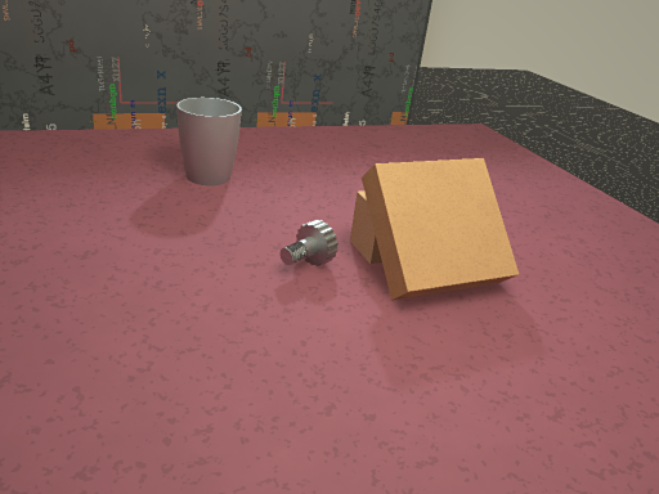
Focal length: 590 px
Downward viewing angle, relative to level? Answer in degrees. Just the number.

29

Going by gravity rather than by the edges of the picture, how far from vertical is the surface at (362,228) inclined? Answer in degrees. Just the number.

0

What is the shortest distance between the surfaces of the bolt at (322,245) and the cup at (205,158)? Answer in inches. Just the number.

7.5

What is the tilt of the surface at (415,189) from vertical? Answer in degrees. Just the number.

48

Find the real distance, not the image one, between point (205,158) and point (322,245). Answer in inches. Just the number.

9.4

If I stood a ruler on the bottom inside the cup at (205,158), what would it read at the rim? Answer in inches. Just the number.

3.6

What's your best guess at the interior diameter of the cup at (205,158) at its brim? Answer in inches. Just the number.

3.1

